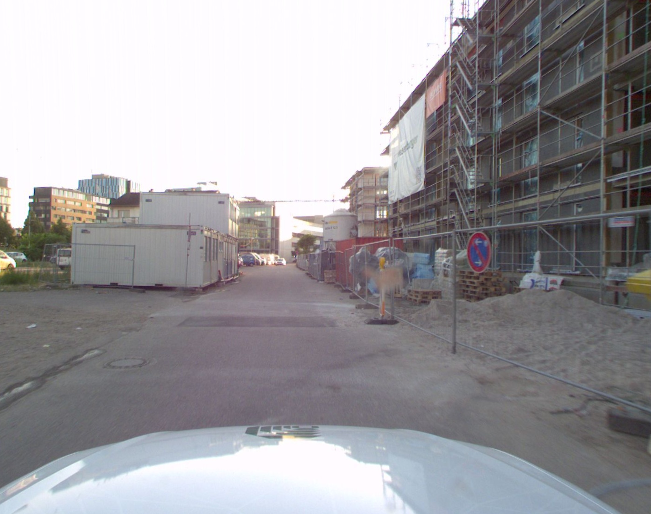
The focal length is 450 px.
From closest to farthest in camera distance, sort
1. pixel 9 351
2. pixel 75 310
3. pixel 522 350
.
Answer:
pixel 9 351 → pixel 522 350 → pixel 75 310

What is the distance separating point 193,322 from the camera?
10402 mm

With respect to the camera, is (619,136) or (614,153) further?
(614,153)

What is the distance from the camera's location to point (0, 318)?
9.54 meters

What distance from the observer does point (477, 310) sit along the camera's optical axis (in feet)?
37.3

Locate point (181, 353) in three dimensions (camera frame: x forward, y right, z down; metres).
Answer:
(7.10, -2.37, 1.55)

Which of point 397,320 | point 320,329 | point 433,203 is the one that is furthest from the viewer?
point 433,203

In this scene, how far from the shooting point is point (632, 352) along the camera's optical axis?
7.53 m

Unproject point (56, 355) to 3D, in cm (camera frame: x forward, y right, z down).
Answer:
(658, -422, 152)

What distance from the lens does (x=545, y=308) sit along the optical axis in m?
10.9

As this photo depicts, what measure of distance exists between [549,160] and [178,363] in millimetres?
14419

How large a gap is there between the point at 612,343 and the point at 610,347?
0.34 m

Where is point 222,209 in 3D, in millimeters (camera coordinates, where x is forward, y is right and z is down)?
(29613, -7110, -3142)

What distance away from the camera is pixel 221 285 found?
82.0 ft

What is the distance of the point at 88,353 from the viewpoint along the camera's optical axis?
273 inches

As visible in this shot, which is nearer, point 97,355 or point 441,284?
point 97,355

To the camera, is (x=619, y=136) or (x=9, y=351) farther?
(x=619, y=136)

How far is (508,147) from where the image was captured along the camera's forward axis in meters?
20.8

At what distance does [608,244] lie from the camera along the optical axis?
583 inches

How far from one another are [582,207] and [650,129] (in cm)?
448

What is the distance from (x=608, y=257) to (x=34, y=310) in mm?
16800

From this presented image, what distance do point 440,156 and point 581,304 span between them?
20.1 m

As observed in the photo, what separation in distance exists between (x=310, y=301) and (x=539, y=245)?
9327 millimetres
